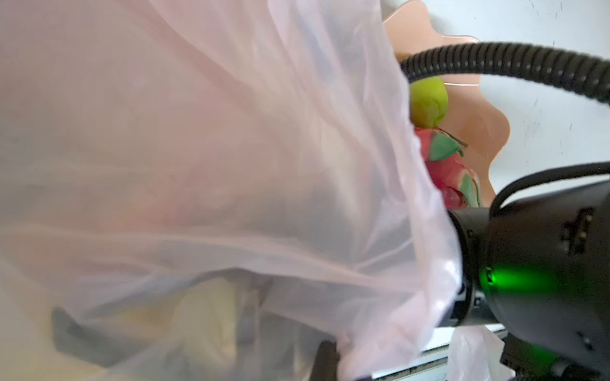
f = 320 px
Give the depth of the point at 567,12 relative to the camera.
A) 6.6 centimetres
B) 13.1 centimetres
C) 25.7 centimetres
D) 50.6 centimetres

D

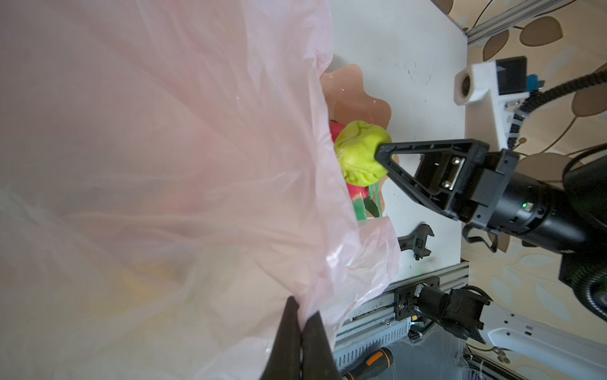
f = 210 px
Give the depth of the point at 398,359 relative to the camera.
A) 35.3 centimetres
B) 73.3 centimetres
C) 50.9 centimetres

C

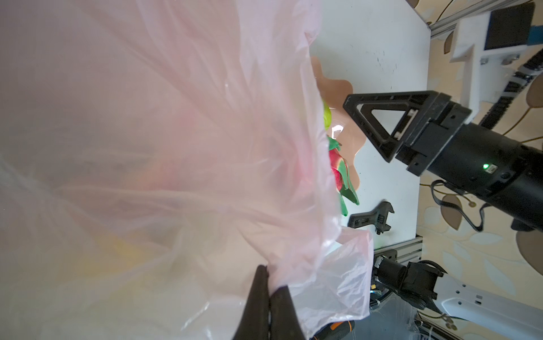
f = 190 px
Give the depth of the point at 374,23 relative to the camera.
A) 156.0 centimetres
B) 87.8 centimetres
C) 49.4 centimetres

C

